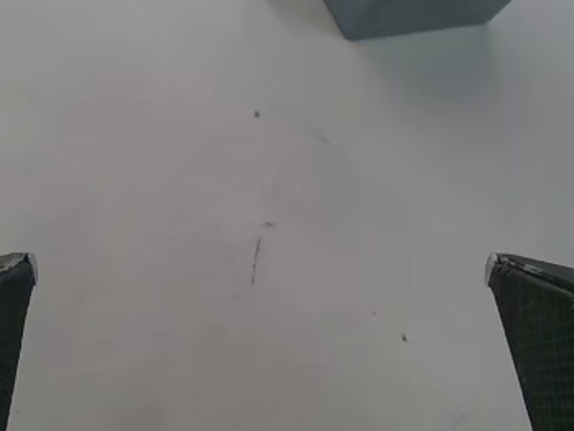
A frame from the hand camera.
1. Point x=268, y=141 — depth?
approximately 0.194 m
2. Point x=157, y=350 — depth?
approximately 0.149 m
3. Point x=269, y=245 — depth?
approximately 0.177 m
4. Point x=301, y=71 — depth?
approximately 0.214 m
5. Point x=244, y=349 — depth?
approximately 0.160 m
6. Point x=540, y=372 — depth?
approximately 0.092 m
